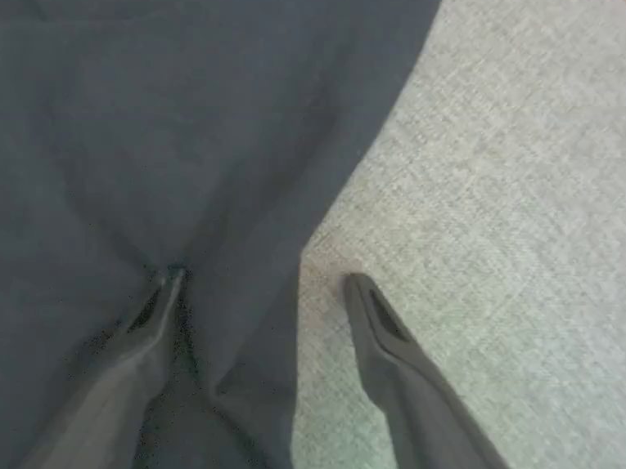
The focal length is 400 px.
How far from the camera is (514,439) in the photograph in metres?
0.113

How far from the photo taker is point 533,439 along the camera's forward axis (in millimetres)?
114

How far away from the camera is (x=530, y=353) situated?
0.117 metres

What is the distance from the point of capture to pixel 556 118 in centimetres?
13.1

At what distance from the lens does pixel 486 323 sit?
114 millimetres

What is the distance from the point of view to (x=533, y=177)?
125 mm

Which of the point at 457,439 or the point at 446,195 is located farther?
the point at 446,195

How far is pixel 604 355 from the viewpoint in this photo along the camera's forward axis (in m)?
0.124

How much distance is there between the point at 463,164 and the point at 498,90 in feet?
0.085

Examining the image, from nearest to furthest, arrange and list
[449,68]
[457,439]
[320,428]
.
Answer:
[457,439]
[320,428]
[449,68]

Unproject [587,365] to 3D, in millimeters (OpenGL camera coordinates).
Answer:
(75, -36, -122)

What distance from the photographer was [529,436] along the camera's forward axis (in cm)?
11.4

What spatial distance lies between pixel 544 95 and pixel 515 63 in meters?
0.013

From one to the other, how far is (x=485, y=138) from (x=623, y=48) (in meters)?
0.065

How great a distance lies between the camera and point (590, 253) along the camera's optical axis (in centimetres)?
12.7

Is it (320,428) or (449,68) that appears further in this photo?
(449,68)

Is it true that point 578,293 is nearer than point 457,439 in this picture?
No

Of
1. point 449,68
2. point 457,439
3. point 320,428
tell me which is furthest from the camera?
point 449,68

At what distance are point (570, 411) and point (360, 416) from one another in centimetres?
6.0

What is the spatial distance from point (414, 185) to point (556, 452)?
0.081 m

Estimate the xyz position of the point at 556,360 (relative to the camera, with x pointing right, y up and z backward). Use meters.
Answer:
(0.065, -0.034, -0.119)

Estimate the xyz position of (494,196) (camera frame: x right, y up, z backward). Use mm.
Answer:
(49, 10, -121)
